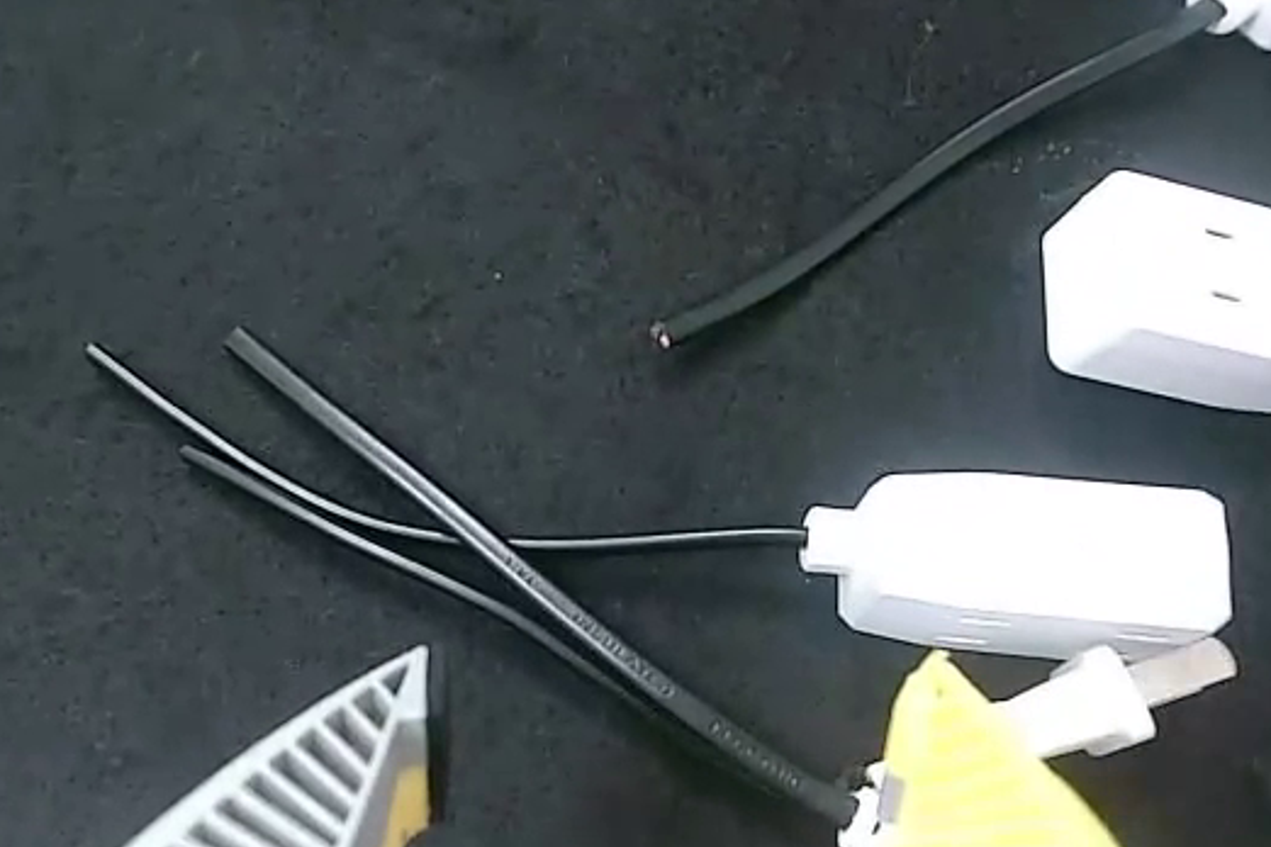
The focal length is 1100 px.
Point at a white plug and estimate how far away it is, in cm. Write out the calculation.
Pixel: (1169, 281)
Edges: (1157, 391), (1200, 192)
Apparent size = sqrt((1200 - 1157)**2 + (391 - 192)**2) = 204 px
True size ~ 3.3 cm
Depth = focal length * true size / apparent size = 1100 * 3.3 / 204 = 17.8 cm
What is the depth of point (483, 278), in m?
0.202
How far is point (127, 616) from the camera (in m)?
0.182
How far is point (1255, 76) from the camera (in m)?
0.217
